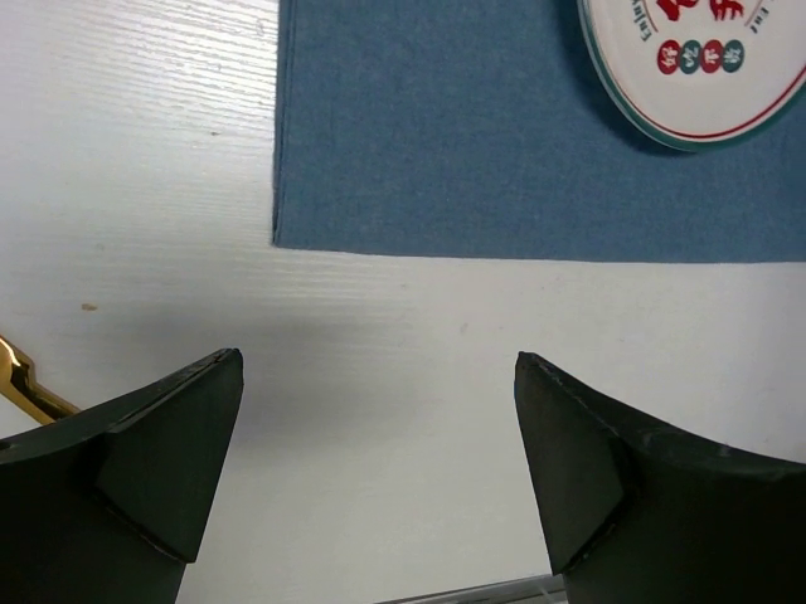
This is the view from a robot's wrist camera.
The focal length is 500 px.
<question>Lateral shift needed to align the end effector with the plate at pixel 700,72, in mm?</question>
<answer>right: 188 millimeters</answer>
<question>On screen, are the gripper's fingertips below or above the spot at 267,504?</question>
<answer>above</answer>
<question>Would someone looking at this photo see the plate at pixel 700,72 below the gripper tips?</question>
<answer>no</answer>
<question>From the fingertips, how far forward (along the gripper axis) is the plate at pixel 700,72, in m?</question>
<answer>0.215 meters</answer>
